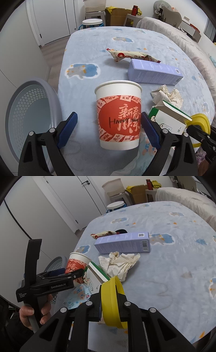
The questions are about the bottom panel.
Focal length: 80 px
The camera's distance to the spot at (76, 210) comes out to 1487mm.
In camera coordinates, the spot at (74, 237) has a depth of 1009mm.
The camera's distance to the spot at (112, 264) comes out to 176mm.
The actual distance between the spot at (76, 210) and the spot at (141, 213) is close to 1778mm.
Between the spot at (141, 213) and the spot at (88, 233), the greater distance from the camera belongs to the spot at (88, 233).
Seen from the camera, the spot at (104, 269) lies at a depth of 169mm.
